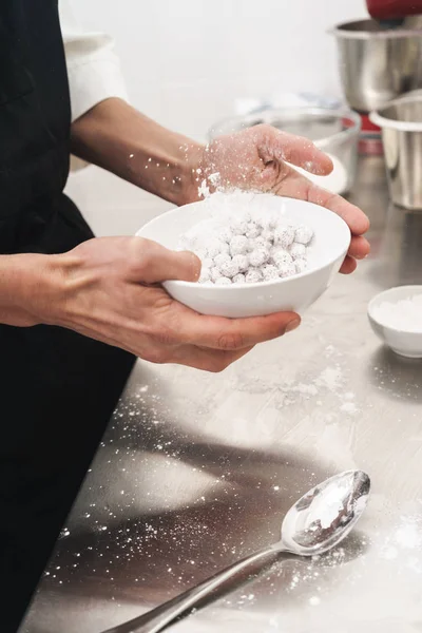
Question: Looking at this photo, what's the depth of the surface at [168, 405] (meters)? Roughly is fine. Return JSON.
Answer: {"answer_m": 0.89}

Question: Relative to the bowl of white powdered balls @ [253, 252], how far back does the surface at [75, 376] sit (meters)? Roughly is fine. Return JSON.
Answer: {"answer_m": 0.19}

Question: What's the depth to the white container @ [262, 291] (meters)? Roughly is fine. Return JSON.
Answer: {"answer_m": 0.76}

